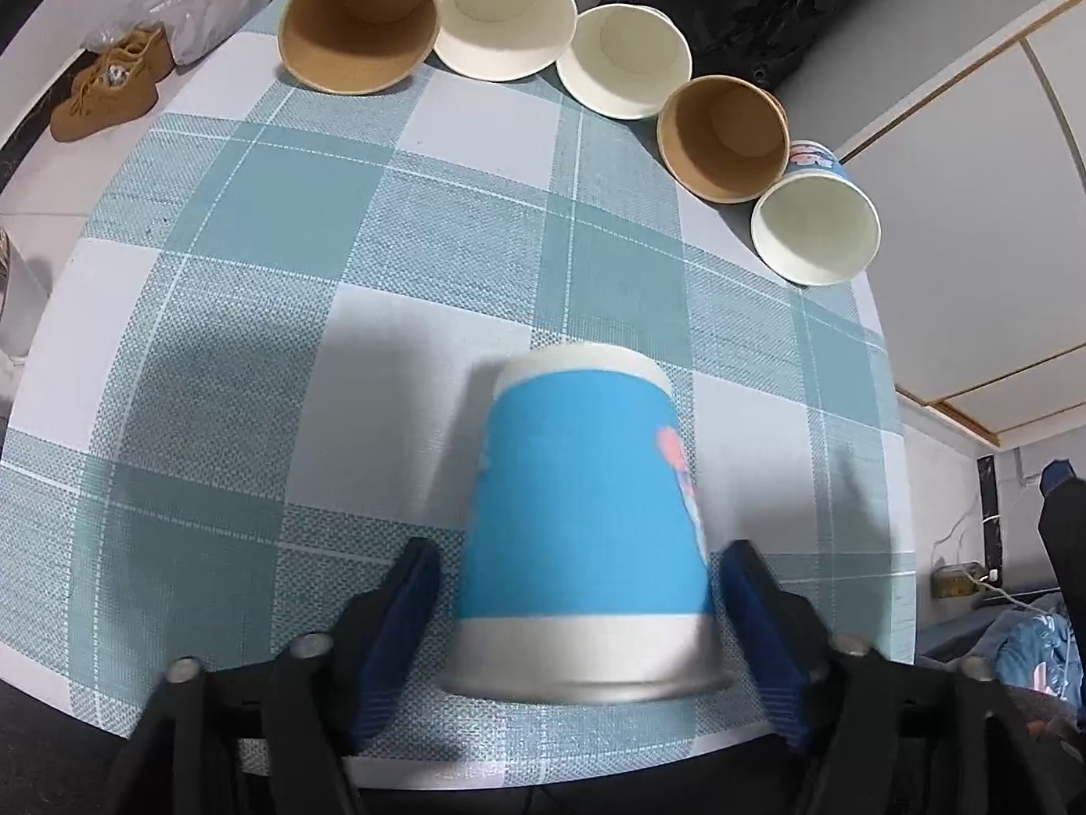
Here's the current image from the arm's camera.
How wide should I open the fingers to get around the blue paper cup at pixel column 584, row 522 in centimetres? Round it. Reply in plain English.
6 cm wide.
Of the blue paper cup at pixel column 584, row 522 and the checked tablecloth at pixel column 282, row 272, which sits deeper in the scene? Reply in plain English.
I think the checked tablecloth.
